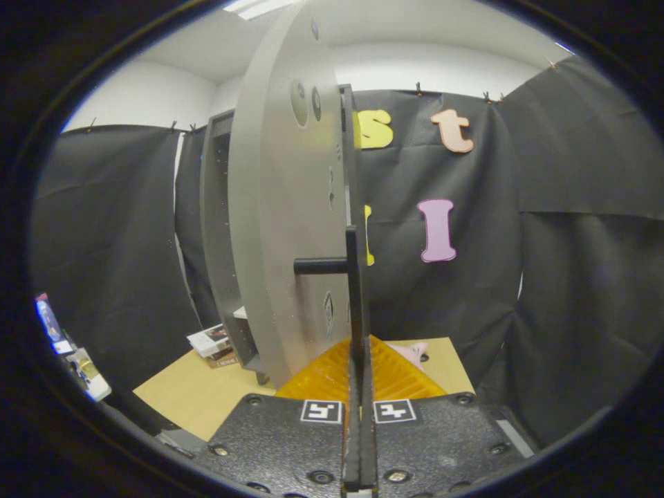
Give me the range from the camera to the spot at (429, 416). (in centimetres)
4.8
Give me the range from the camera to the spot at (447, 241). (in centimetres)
46.7
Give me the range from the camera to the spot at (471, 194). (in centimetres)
43.7
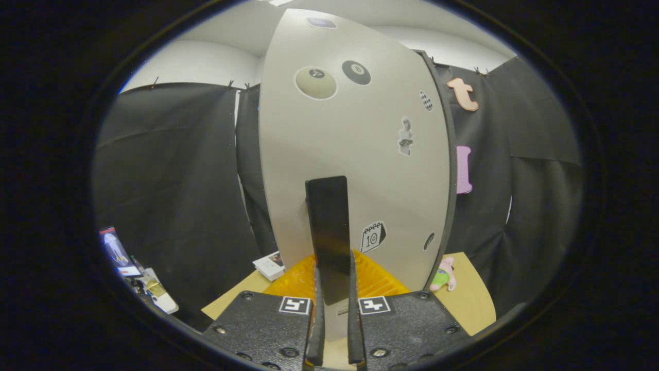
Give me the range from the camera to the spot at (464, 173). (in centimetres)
37.7
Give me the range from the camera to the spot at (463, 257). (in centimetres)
36.5
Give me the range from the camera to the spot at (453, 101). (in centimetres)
33.3
